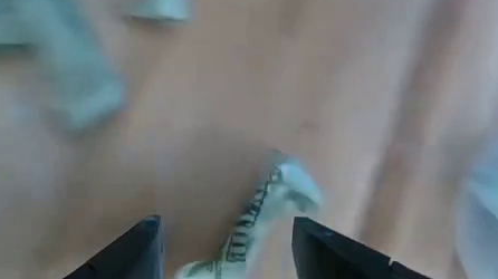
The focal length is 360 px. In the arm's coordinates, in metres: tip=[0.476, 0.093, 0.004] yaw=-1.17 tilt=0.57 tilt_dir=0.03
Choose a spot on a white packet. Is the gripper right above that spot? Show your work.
White packet: at (287, 194)
Spot straight below the gripper: (223, 230)
Offset right in the picture ≈ 0.023 m
Offset up in the picture ≈ 0.012 m
Picture right, in the arm's axes = (cos(yaw), sin(yaw)) = (cos(-1.17), sin(-1.17)) = (0.390, -0.921)
Picture up, in the arm's axes = (-sin(yaw), cos(yaw)) = (0.921, 0.390)
Move = offset right · picture right + offset up · picture up = 0.023 · (0.390, -0.921) + 0.012 · (0.921, 0.390) = (0.020, -0.017) m
Target = tip + move = (0.476, 0.093) + (0.020, -0.017) = (0.496, 0.076) m
Distance to move = √(0.020² + (-0.017)²) = 0.026 m
Lined up (within 0.02 m)? 0.026 ≥ 0.02, so no
